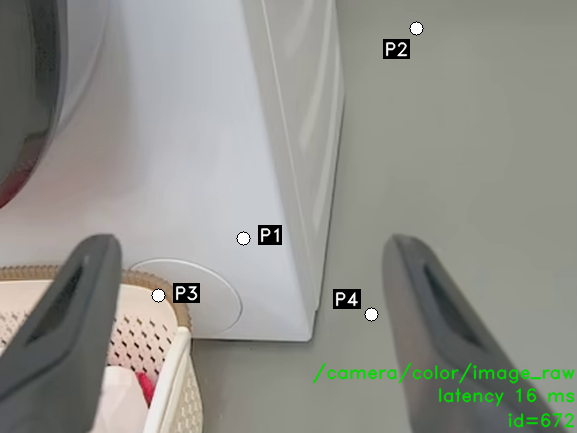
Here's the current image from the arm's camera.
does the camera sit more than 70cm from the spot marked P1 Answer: No.
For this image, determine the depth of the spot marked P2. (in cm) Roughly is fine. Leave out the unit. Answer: 102
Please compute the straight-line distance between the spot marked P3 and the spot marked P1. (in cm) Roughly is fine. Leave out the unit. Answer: 8
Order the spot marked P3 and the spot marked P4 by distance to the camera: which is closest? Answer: spot marked P3
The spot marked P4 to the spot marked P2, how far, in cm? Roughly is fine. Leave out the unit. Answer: 55
